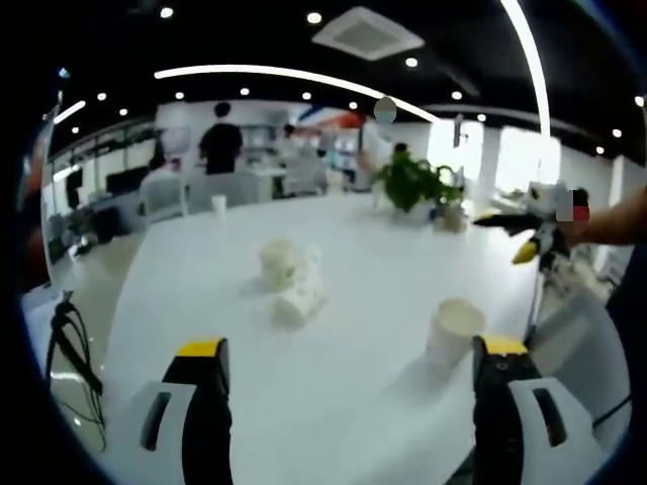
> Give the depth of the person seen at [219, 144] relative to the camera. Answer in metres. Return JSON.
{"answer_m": 1.851}
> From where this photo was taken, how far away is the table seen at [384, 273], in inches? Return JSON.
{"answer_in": 19.6}
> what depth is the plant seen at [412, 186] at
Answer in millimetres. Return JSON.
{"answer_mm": 775}
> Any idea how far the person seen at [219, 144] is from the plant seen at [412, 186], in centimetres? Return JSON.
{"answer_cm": 213.5}
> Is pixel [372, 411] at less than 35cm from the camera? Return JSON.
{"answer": true}
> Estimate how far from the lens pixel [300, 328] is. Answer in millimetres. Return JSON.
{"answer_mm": 320}
